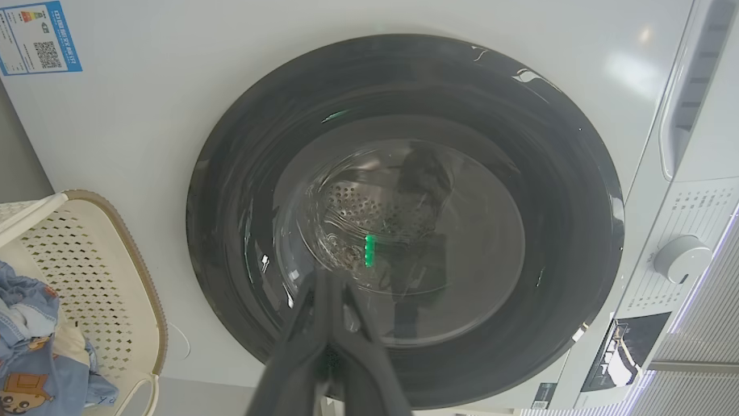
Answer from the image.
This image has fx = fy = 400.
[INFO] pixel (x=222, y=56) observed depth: 14.4 in
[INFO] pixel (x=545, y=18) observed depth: 13.1 in
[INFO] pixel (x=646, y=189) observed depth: 16.0 in
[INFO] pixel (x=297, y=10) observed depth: 13.5 in
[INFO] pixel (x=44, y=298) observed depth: 16.2 in
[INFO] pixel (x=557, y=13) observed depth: 12.9 in
